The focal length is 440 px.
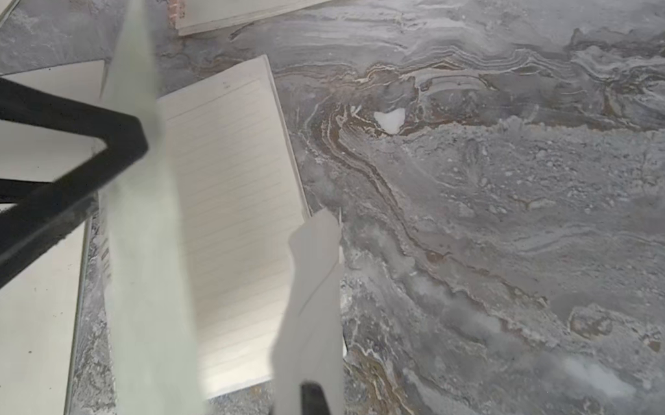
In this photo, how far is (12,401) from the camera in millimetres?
307

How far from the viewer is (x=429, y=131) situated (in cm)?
30.3

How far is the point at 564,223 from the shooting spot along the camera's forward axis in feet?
0.898

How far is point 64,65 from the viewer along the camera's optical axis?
0.374 m

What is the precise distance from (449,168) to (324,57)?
4.89 inches

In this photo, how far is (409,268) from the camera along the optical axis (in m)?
0.283

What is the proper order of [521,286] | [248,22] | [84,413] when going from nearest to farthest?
[521,286] < [84,413] < [248,22]

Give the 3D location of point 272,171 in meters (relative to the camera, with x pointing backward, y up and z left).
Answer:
(-0.315, 0.026, 0.045)

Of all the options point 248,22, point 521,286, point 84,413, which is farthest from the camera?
point 248,22

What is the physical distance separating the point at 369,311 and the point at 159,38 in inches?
10.90

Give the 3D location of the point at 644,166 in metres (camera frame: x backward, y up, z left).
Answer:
(-0.274, 0.025, -0.186)

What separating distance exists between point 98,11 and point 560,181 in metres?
0.407

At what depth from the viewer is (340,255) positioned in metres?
0.288

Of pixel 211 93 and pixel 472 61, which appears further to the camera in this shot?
pixel 211 93

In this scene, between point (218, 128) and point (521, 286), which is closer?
point (521, 286)

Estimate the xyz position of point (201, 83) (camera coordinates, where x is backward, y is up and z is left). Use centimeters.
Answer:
(-34.4, 9.6, 10.8)

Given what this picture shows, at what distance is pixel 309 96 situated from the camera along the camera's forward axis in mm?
325

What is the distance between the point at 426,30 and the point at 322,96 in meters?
0.091

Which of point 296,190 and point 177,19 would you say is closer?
point 296,190

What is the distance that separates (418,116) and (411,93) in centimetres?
1.8

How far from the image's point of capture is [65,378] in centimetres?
30.5

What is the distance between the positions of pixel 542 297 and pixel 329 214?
13.3cm

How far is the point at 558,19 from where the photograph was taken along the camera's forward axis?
30.6cm
